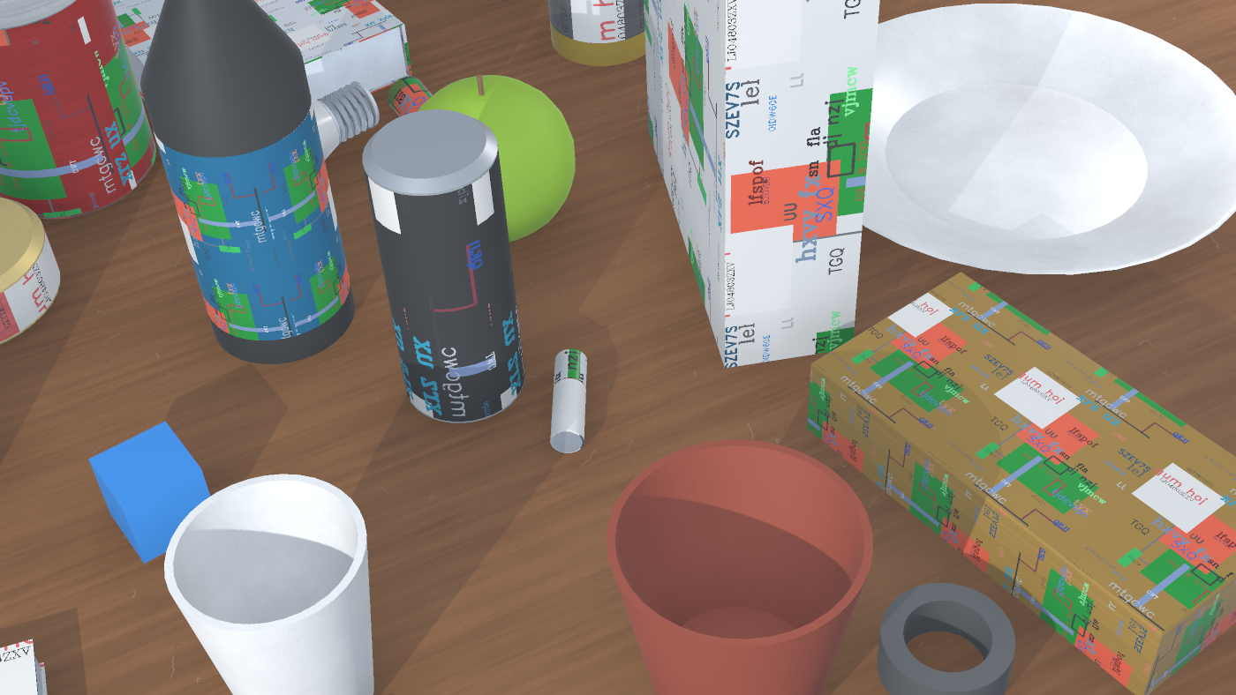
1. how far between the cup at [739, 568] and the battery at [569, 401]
About 12.1 cm apart.
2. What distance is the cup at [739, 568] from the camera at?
Roughly 60.8 cm from the viewpoint.
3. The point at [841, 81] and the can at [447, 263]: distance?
About 16.9 cm.
